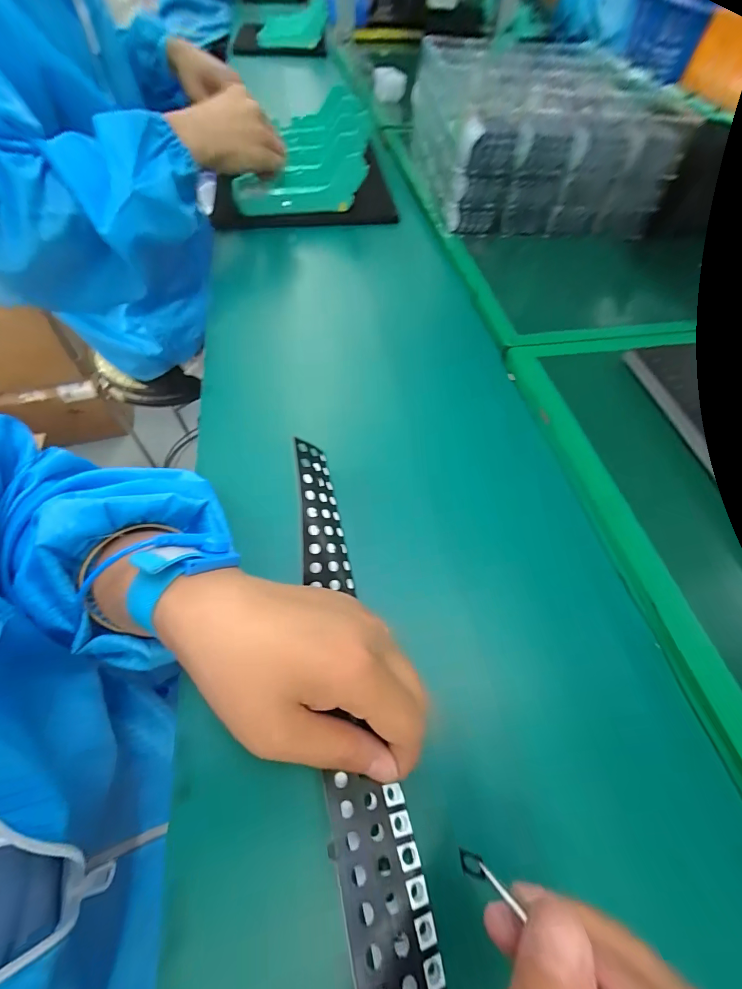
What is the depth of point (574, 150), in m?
0.456
